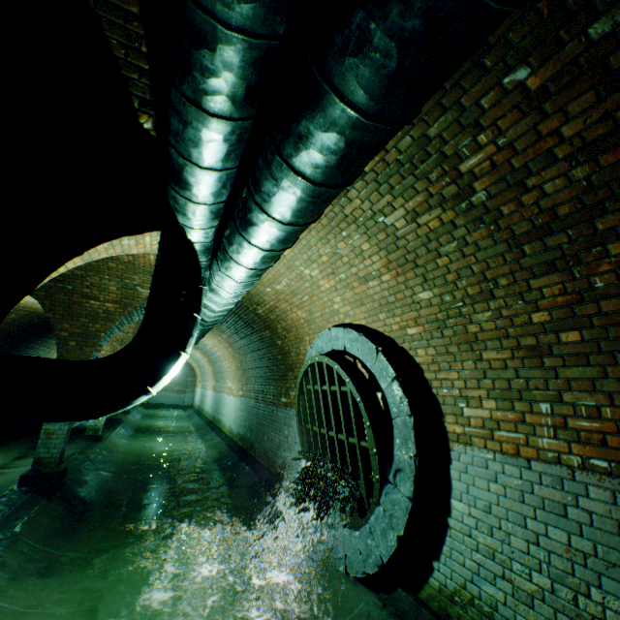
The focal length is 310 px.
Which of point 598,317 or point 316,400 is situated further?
point 316,400

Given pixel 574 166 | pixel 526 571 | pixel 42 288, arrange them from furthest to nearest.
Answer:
pixel 42 288 → pixel 526 571 → pixel 574 166

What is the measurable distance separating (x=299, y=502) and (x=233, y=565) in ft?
5.36

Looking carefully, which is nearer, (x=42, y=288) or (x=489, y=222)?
(x=489, y=222)

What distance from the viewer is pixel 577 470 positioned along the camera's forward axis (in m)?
2.31

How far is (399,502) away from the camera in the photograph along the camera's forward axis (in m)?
3.47

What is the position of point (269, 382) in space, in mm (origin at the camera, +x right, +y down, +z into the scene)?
(-1190, 2137, 9180)

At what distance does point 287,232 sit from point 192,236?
1459mm

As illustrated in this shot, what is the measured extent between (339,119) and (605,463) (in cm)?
284

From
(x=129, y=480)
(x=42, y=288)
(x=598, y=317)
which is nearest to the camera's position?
(x=598, y=317)

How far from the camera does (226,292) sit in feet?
12.9

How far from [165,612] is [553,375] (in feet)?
16.6

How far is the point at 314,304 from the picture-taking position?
219 inches

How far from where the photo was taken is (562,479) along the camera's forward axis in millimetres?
2385

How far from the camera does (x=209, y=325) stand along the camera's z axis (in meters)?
6.37

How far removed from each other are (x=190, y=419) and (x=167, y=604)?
19243 mm

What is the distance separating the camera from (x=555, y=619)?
7.49 ft

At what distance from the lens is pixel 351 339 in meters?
4.68

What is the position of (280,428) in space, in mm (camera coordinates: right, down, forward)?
(-754, 3030, 7914)

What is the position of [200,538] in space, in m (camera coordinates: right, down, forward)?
(-2.02, 4.19, 5.69)

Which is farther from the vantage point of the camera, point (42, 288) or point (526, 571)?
point (42, 288)

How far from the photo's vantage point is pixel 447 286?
3.23 m

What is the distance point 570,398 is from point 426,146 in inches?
89.1
